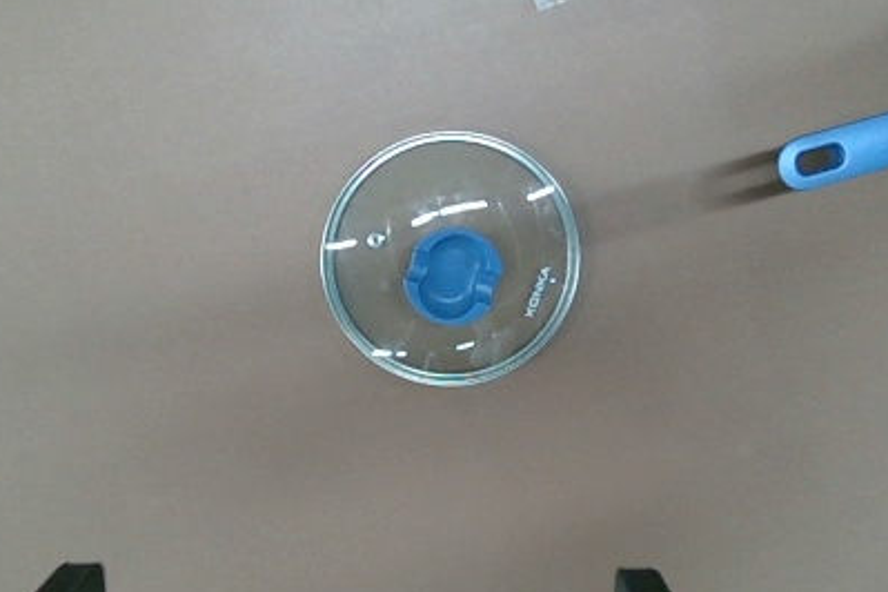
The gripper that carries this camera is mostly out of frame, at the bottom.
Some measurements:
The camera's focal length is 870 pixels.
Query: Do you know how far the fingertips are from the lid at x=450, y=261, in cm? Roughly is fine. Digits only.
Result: 36
